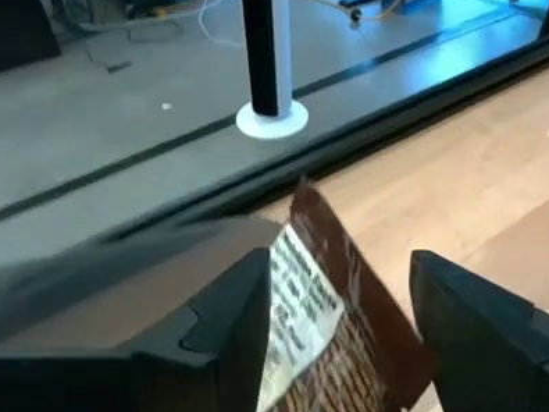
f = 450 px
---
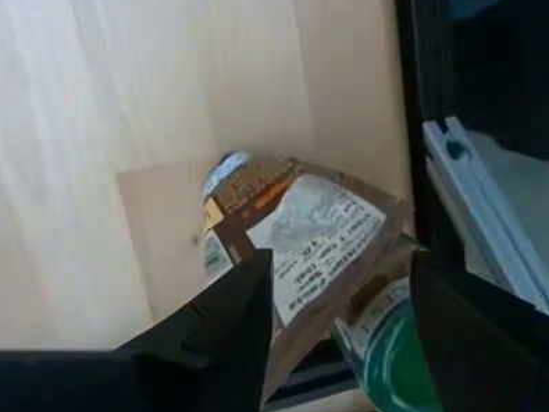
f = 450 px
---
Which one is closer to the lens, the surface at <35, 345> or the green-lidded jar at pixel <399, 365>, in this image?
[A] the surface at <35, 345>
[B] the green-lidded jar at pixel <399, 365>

B

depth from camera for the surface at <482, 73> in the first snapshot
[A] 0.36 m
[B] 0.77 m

A

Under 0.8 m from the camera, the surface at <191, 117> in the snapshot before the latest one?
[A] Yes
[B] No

B

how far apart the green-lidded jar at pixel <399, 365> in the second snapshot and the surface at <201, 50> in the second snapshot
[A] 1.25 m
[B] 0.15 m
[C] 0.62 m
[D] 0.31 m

B

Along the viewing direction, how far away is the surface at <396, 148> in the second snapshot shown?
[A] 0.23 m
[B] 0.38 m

A

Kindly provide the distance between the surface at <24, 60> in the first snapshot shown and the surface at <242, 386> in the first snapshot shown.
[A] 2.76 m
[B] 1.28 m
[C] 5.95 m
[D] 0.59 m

A

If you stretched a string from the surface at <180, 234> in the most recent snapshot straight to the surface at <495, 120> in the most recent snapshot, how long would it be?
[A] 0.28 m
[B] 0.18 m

B

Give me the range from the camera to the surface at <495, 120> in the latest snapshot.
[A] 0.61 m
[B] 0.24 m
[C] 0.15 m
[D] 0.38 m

B

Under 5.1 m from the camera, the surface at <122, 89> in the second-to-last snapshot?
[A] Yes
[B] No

A

